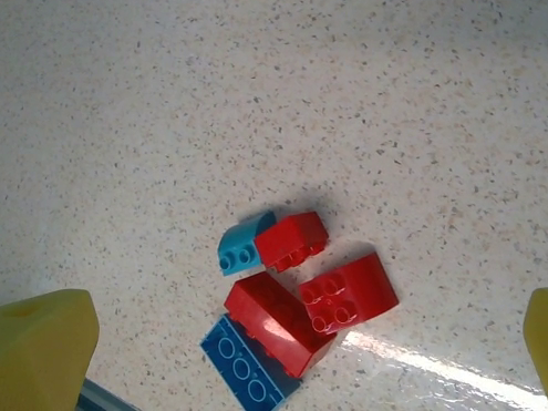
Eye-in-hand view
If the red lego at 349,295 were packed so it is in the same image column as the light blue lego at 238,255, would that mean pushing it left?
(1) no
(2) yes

2

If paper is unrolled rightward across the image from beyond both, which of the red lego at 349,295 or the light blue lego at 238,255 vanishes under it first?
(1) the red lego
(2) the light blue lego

2

